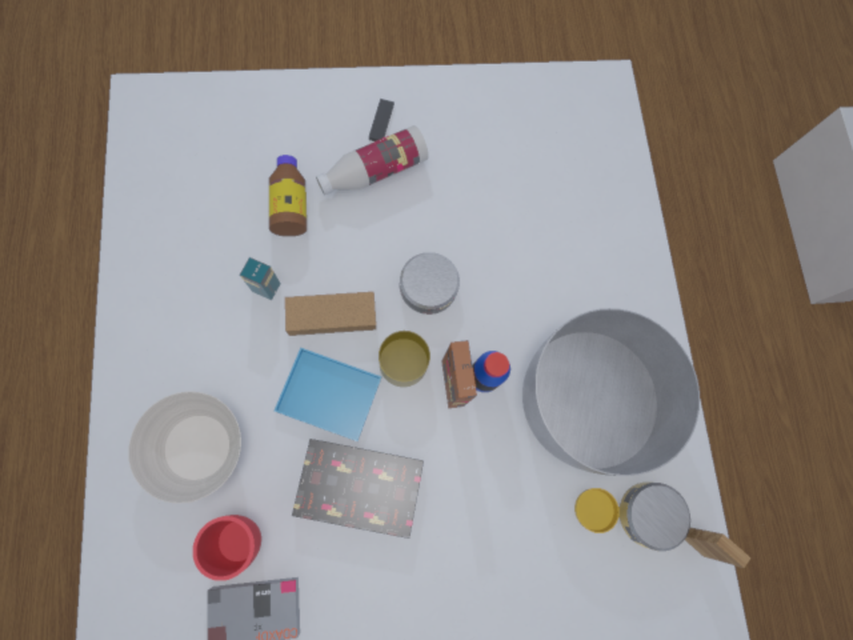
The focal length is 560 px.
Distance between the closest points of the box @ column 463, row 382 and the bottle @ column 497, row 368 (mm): 13 millimeters
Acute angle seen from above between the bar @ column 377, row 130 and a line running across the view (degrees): 76°
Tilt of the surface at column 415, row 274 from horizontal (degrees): 0°
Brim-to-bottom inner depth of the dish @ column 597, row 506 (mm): 12 millimeters
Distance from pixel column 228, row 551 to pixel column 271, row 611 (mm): 91 millimeters
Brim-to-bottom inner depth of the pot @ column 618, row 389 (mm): 99 millimeters
